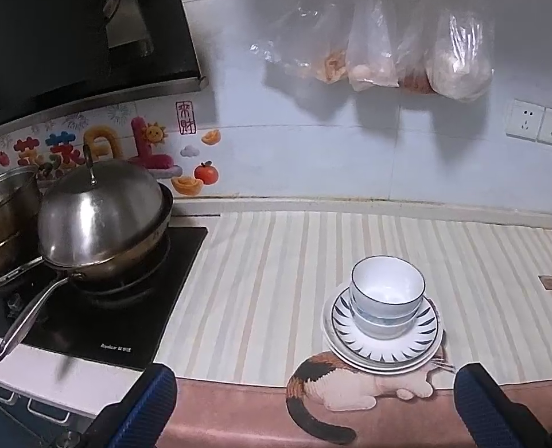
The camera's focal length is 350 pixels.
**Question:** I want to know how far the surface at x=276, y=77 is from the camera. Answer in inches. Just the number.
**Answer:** 26.6

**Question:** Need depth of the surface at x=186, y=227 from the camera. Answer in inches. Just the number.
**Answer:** 33.4

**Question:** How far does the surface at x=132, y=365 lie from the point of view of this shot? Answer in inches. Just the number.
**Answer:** 20.7

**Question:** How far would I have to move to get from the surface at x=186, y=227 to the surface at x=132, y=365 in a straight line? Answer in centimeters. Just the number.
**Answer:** 39.3

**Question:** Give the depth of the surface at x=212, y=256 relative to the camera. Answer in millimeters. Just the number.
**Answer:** 754

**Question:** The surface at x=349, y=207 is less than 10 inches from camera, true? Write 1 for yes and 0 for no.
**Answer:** 0

